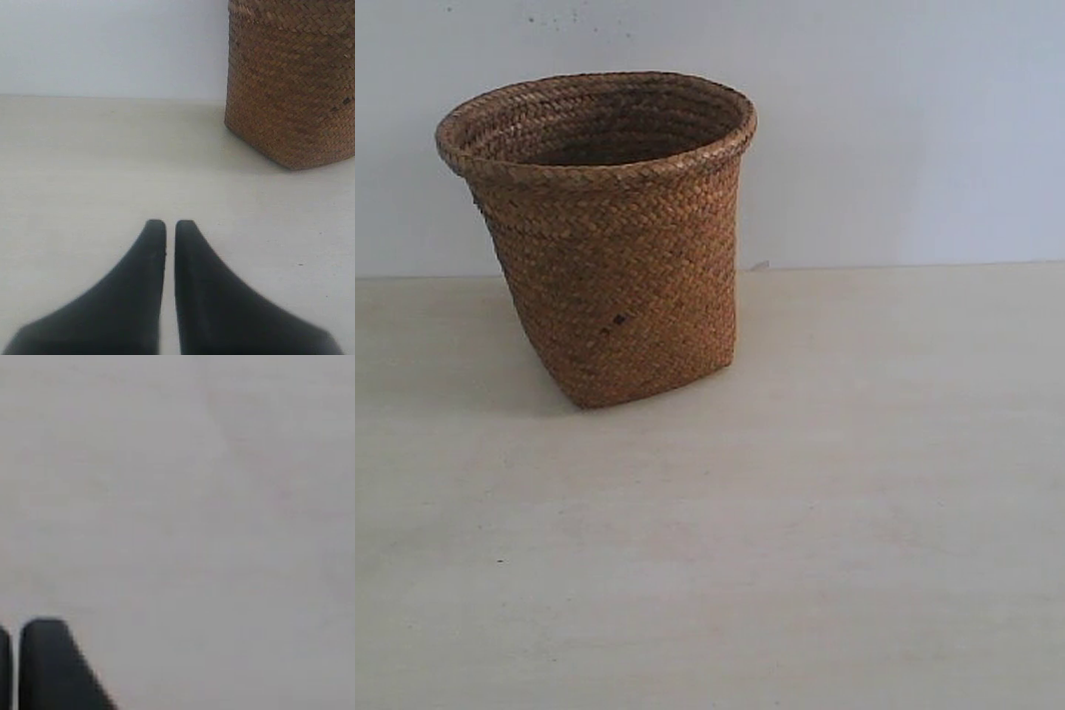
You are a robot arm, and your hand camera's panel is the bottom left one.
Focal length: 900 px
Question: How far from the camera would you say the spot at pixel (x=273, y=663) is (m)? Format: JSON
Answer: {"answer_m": 0.334}

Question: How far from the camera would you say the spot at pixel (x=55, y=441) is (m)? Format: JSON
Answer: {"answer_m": 0.407}

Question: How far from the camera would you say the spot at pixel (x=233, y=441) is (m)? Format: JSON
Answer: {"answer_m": 0.427}

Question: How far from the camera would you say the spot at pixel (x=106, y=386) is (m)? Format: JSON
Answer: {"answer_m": 0.444}

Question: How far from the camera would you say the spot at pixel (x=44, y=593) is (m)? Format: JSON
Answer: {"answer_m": 0.338}

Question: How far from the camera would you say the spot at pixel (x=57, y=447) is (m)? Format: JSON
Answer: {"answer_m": 0.404}

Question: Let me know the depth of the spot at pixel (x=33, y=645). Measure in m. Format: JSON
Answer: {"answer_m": 0.110}

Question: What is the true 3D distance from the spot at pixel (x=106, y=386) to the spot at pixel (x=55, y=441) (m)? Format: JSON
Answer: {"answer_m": 0.053}

